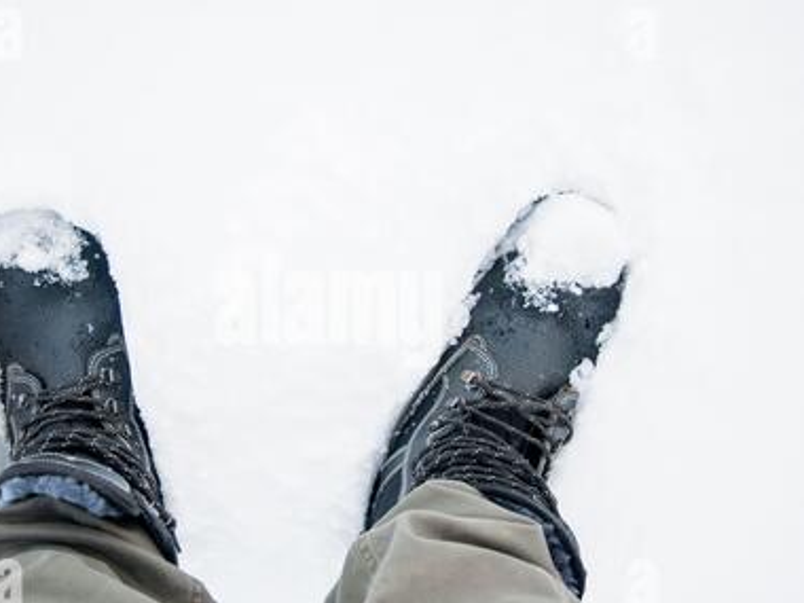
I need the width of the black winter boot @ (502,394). 11.4 cm
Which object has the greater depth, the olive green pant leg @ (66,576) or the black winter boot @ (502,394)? the black winter boot
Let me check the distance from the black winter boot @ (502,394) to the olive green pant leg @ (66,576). 40.1 cm
